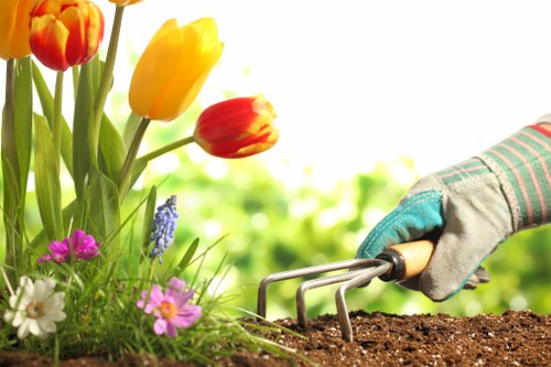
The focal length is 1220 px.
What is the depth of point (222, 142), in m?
0.723
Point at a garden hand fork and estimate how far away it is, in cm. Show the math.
Location: (352, 279)
Opposite edges: (257, 308), (431, 252)
Size in the image = √((431 − 257)² + (308 − 252)²) = 183 px
True size ≈ 12.3 cm
Distance from the camera = focal length × true size / size in the image = 1220 × 12.3 / 183 = 82.0 cm
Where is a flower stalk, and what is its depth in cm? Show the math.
Location: (105, 84)
Opposite edges: (92, 163), (120, 7)
Size in the image = √((120 − 92)² + (163 − 7)²) = 158 px
True size ≈ 9.8 cm
Distance from the camera = focal length × true size / size in the image = 1220 × 9.8 / 158 = 75.7 cm
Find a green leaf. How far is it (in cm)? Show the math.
Location: (23, 119)
Opposite edges: (22, 208), (24, 57)
Size in the image = √((24 − 22)² + (208 − 57)²) = 151 px
True size ≈ 9.6 cm
Distance from the camera = focal length × true size / size in the image = 1220 × 9.6 / 151 = 77.6 cm
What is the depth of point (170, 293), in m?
0.667
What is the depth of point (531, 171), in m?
0.922
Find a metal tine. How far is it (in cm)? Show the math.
Location: (305, 273)
Opposite edges: (258, 292), (379, 260)
Size in the image = √((379 − 258)² + (292 − 260)²) = 125 px
True size ≈ 8.0 cm
Distance from the camera = focal length × true size / size in the image = 1220 × 8.0 / 125 = 78.1 cm
